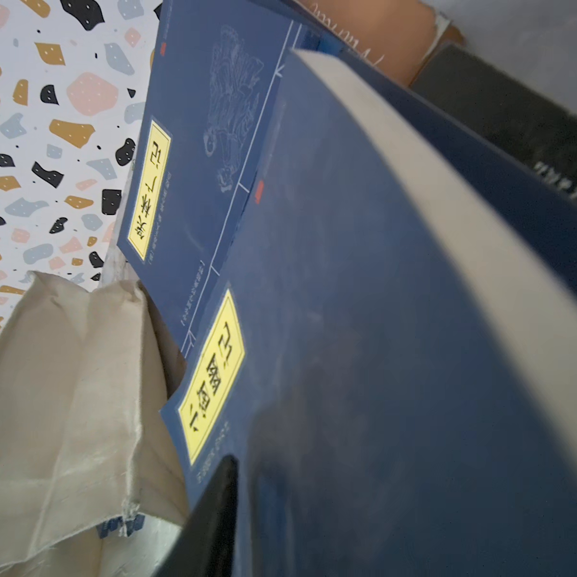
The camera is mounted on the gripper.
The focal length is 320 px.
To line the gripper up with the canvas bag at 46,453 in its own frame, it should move 18.7 centimeters to the left and 13.2 centimeters down.
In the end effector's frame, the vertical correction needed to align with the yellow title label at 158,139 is 7.4 centimeters up.
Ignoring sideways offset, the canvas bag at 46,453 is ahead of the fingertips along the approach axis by 10.7 centimeters.
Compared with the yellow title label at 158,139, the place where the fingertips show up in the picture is lower.
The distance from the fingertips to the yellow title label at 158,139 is 21.0 centimeters.
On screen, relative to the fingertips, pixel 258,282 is higher.
